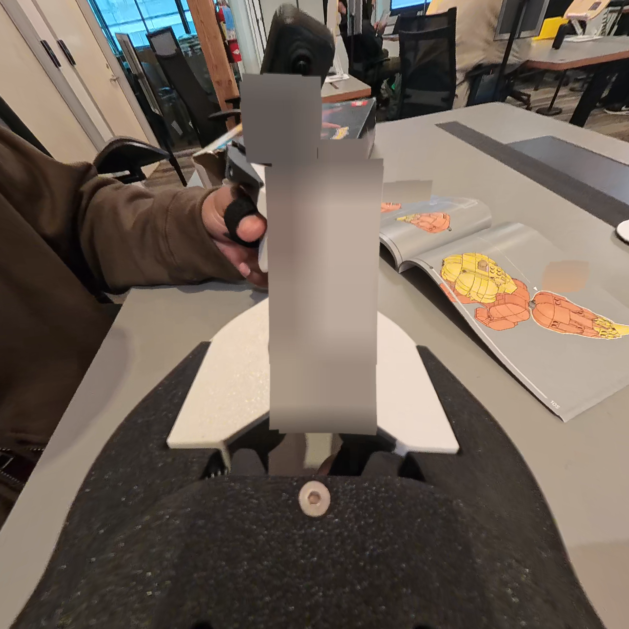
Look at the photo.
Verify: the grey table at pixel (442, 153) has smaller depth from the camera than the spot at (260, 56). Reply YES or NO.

YES

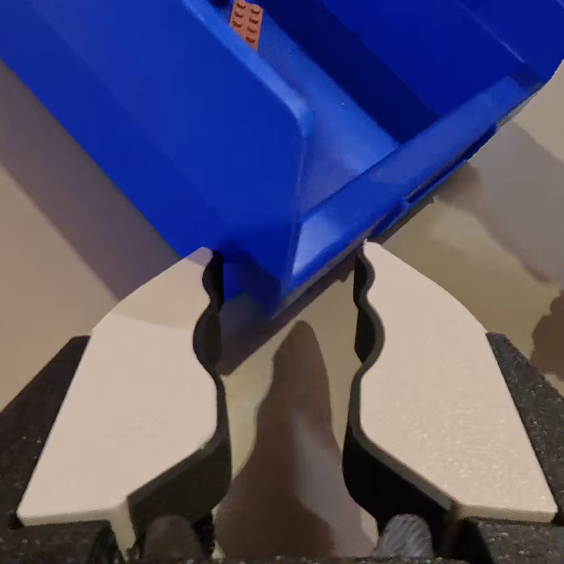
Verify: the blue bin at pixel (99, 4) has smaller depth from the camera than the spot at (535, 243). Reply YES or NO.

YES

